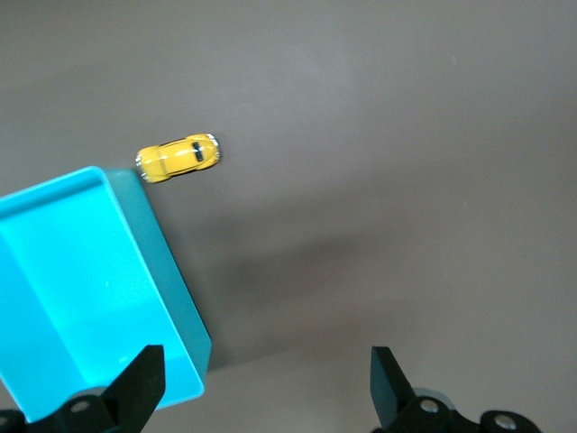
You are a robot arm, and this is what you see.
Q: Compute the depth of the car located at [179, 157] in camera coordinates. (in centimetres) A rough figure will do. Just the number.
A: 47
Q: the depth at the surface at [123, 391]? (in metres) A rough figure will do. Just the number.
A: 0.11
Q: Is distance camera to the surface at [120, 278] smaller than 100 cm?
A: yep
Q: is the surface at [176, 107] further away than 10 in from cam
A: yep
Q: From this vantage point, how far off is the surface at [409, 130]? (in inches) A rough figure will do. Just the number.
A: 19
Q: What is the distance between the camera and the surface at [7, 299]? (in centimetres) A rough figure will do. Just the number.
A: 48
